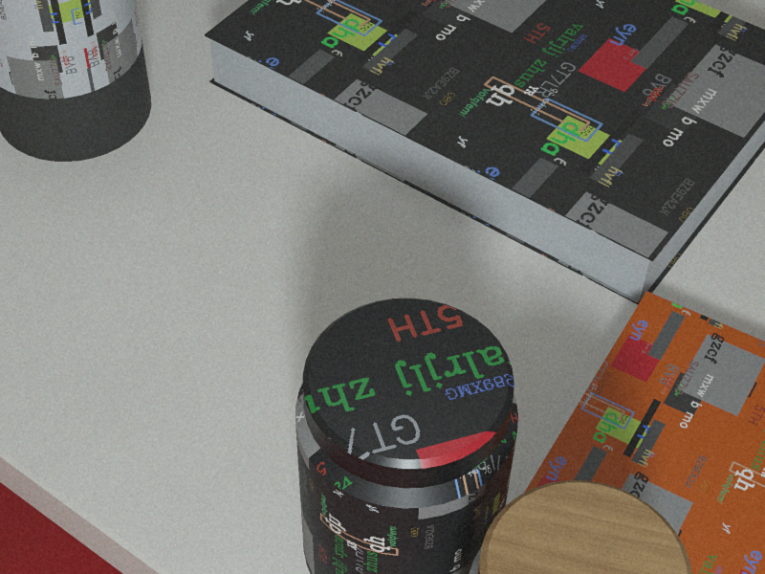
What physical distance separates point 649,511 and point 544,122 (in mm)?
270

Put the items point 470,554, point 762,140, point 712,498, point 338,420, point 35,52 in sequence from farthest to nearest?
point 762,140, point 35,52, point 712,498, point 470,554, point 338,420

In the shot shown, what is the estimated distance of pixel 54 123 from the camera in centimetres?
62.6

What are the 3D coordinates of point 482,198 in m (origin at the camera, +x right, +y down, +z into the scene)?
(0.045, -0.040, 0.612)

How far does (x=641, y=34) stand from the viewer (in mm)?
664

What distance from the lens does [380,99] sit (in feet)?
2.07

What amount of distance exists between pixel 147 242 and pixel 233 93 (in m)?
0.11

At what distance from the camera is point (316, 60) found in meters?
0.65

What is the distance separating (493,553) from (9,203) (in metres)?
0.34

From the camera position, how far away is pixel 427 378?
428mm

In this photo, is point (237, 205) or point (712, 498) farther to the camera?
point (237, 205)

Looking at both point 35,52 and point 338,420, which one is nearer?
point 338,420

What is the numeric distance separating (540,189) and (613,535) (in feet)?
0.78

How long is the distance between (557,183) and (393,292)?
8.7 centimetres

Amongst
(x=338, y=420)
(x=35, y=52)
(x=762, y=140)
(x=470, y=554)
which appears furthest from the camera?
(x=762, y=140)

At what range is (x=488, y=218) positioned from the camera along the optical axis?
0.62m

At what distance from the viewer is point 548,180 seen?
1.960ft

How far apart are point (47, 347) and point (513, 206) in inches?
8.37

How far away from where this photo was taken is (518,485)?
20.89 inches

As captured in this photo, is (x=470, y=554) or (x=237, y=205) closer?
(x=470, y=554)

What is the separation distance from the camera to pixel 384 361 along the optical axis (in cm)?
43.2

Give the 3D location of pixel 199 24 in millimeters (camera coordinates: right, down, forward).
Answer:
(-97, -139, 713)

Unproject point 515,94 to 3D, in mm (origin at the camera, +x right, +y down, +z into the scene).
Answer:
(63, -91, 634)
